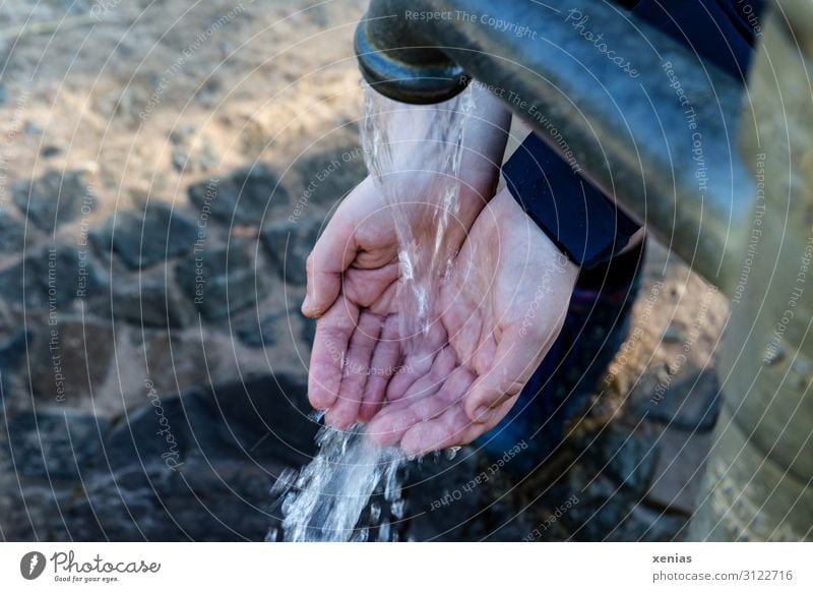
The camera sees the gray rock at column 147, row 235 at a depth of 1.39 m.
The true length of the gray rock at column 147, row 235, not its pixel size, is 0.11 m.
